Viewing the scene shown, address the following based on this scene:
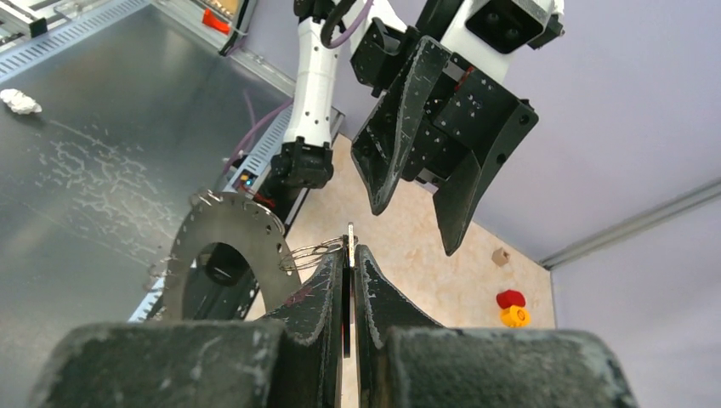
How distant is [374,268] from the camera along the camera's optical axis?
11.9 cm

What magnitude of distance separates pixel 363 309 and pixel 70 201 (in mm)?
573

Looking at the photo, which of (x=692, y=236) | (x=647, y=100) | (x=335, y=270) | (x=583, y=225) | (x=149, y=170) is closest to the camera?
(x=335, y=270)

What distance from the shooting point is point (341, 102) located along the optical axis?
889 mm

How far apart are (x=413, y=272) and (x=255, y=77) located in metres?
0.54

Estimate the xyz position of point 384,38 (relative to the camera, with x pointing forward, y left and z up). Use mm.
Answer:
(381, -25, 175)

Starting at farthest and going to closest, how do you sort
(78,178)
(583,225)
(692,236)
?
(583,225), (692,236), (78,178)

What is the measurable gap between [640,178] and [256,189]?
0.83m

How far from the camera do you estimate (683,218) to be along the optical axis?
32.11 inches

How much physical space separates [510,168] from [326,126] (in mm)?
514

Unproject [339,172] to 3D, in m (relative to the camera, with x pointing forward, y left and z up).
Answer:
(0.800, 0.046, 0.075)

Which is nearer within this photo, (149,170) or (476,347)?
(476,347)

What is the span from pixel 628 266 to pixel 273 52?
96.8 cm

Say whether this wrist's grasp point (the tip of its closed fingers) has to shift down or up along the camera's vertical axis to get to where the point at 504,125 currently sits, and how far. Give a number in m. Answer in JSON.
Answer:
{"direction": "up", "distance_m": 0.078}

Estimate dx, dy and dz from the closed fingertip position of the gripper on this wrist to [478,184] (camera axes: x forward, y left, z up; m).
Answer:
(0.107, -0.086, 0.036)

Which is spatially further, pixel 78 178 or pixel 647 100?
pixel 647 100

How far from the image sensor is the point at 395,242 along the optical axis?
2.556 feet

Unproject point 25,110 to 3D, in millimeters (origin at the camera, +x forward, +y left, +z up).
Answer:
(513, 473, 135)

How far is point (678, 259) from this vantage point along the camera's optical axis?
78.1 cm

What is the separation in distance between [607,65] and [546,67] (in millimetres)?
103

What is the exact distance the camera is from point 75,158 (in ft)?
1.74

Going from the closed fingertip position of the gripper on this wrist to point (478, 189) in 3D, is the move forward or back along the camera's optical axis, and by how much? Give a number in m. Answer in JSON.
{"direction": "forward", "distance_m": 0.107}

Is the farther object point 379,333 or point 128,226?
point 128,226

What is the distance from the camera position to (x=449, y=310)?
760mm

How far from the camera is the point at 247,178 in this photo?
66.7 centimetres

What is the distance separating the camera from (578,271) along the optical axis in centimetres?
97.7

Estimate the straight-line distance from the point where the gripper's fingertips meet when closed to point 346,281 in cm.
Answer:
3.6
